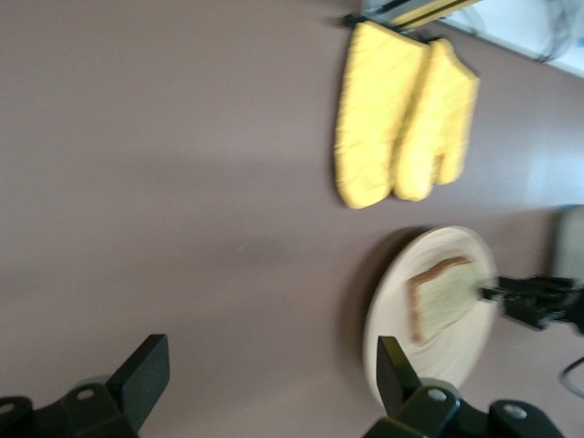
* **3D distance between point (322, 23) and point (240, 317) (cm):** 36.0
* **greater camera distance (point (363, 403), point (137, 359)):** point (363, 403)
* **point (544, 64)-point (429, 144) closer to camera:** point (429, 144)
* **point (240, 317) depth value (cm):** 41.1
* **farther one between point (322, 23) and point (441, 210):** point (441, 210)
